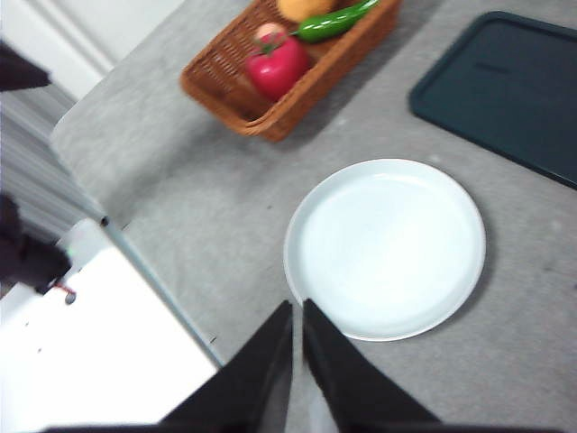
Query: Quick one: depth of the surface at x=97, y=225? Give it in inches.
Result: That's 22.3 inches.
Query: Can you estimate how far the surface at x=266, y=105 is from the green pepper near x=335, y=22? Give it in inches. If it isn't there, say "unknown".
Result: I get 5.4 inches.
